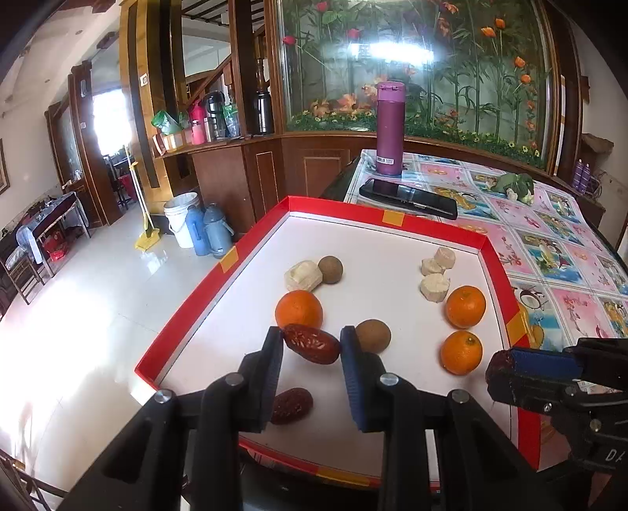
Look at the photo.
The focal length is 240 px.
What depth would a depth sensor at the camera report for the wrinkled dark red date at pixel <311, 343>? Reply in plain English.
The wrinkled dark red date at pixel <311, 343> sits 0.119 m from the camera.
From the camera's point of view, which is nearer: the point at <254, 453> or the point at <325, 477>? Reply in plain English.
For the point at <254, 453> versus the point at <325, 477>, closer to the camera is the point at <325, 477>.
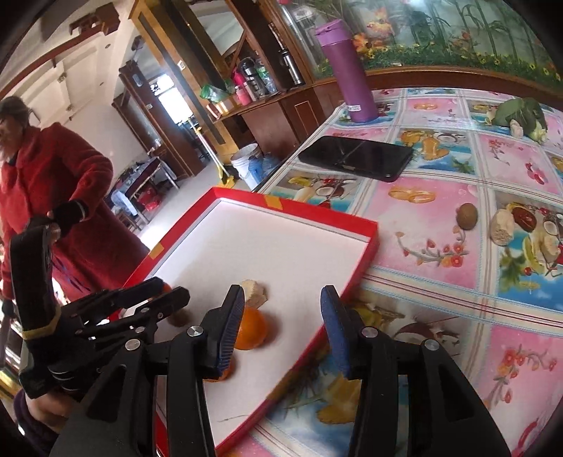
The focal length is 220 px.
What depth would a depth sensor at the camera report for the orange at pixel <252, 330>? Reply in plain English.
The orange at pixel <252, 330> sits 0.142 m from the camera.
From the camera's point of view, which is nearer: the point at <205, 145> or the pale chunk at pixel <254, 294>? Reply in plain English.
For the point at <205, 145> versus the pale chunk at pixel <254, 294>, closer to the camera is the pale chunk at pixel <254, 294>.
